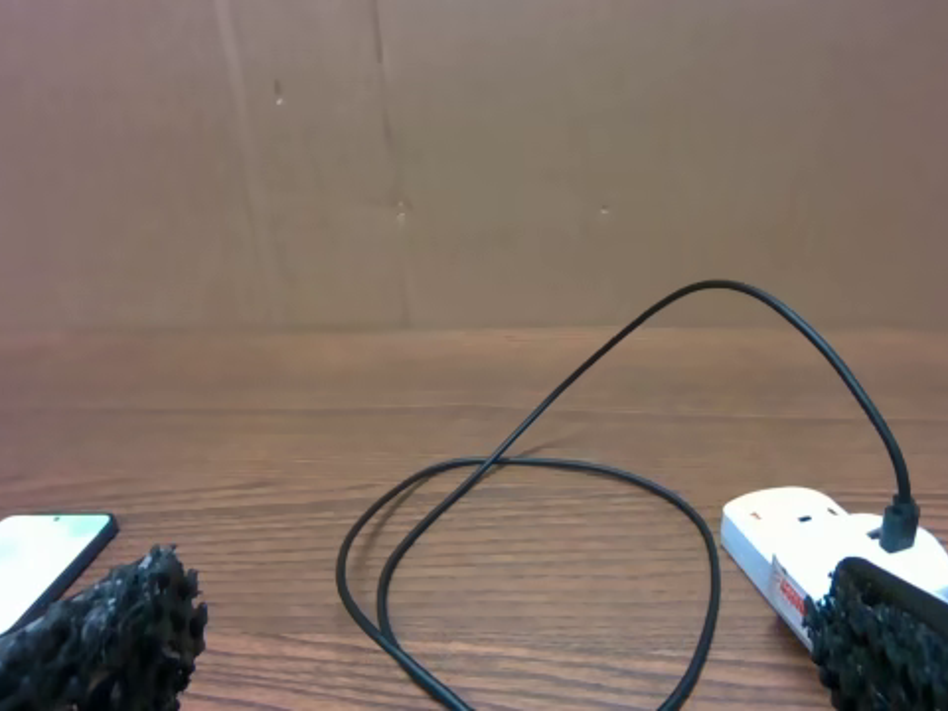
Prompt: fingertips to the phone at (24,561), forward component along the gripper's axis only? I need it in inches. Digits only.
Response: 7.9

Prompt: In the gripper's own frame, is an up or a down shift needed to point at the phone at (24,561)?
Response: down

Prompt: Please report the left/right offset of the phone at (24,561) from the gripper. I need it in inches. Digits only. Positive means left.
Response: 10.9

